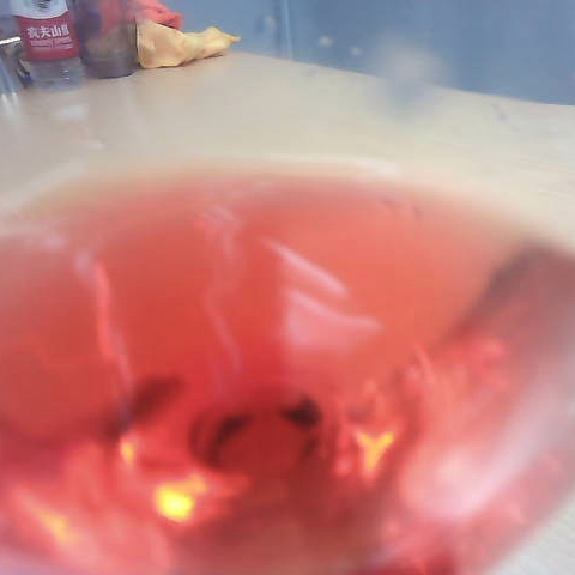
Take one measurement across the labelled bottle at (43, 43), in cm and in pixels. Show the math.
True size: about 5.8 cm
Edge pixels: (24, 48), (74, 35)
Size in the image = sqrt((74 - 24)^2 + (48 - 35)^2) = 52 px
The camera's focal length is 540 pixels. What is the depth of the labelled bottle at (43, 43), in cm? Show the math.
Depth = focal length * true size / size in the image = 540 * 5.8 / 52 = 60.2 cm
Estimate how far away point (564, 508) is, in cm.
18.8
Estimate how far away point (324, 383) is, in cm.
23.7
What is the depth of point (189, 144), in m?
0.53
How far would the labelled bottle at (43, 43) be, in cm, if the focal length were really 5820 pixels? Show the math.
Depth = focal length * true size / size in the image = 5820 * 5.8 / 52 = 649.2 cm
